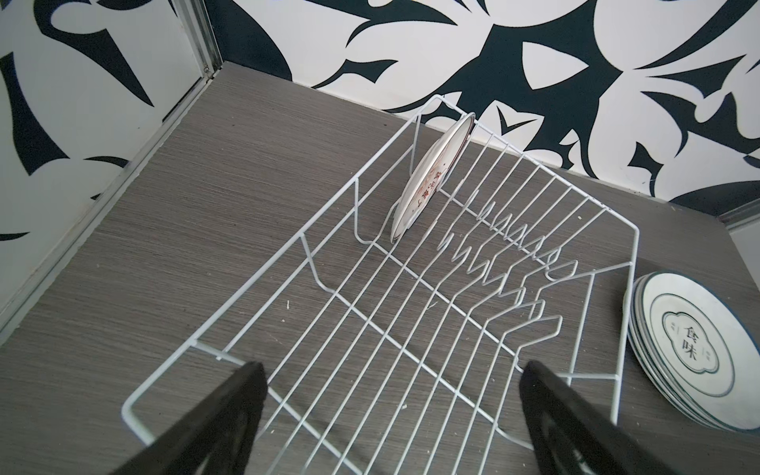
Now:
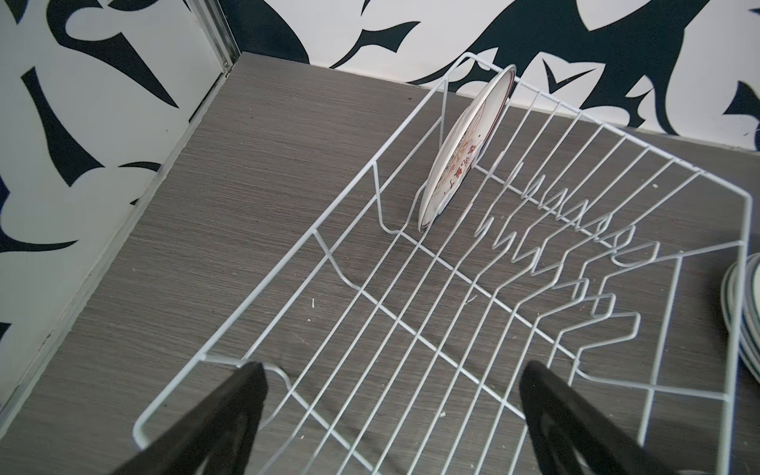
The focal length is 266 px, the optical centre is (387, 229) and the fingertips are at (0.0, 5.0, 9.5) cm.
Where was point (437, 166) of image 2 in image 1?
[410, 188]
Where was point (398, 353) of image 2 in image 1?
[366, 352]
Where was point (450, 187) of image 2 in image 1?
[418, 205]
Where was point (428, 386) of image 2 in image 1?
[393, 382]
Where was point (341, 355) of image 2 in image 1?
[313, 354]
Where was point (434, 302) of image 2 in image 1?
[400, 306]
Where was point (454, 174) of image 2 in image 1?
[422, 195]
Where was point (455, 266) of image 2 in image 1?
[420, 275]
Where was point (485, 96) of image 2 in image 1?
[452, 134]
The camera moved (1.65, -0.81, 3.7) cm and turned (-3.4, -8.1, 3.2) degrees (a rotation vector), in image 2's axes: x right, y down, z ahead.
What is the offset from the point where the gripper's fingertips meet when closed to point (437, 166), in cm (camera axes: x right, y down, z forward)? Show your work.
In image 1: (410, 188)
Lens distortion: small
With the camera's turn undone = (410, 188) rotated by (3.4, 8.1, -3.2) degrees = (446, 168)
Parallax in x = 446 - 437 = 9 px, too small to triangulate
Depth ~ 22.2 cm
Right of the camera ~ 4.2 cm
Down from the camera ~ -4.9 cm
From the fingertips = (right, down, depth) - fingertips = (4.2, -4.9, 22.2) - (0.0, 5.0, 9.5) = (4.2, -9.9, 12.7) cm
Would the fingertips close on that exact spot? no
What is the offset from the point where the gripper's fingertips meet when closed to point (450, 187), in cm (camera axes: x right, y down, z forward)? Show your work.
In image 1: (418, 205)
Lens distortion: small
With the camera's turn undone = (418, 205) rotated by (3.4, 8.1, -3.2) degrees = (455, 185)
Parallax in x = 455 - 450 = 5 px, too small to triangulate
Depth ~ 27.6 cm
Right of the camera ~ 6.6 cm
Down from the camera ~ -4.1 cm
From the fingertips = (right, down, depth) - fingertips = (6.6, -4.1, 27.6) - (0.0, 5.0, 9.5) = (6.6, -9.1, 18.1) cm
Would the fingertips close on that exact spot? no
